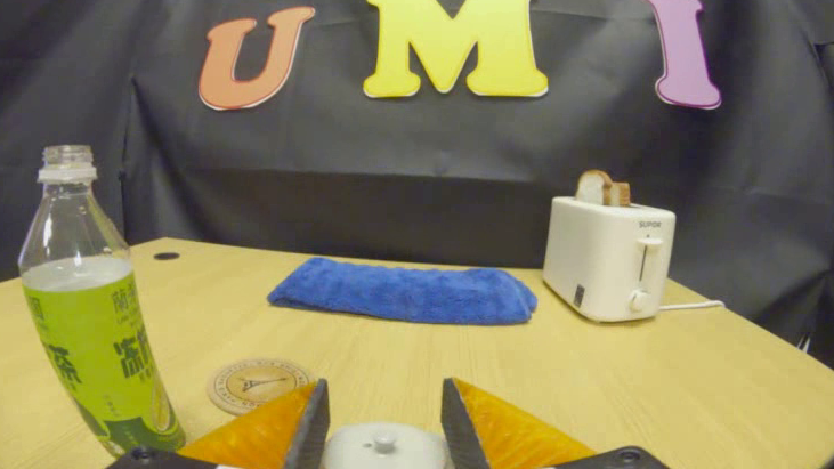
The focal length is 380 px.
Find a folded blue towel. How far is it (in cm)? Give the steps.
Location: (404, 291)
Opposite edges: (278, 284), (538, 301)
Apparent size = √((538 - 278)² + (301 - 284)²) = 261 px
Actual size ≈ 37.0 cm
Distance = focal length · actual size / apparent size = 380 · 37.0 / 261 = 53.9 cm
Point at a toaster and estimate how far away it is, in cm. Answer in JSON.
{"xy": [609, 257], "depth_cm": 40.6}
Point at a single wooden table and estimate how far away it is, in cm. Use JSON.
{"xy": [683, 385], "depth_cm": 24.5}
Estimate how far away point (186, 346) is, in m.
0.344
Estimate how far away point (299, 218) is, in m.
0.816
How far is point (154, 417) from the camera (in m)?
0.146
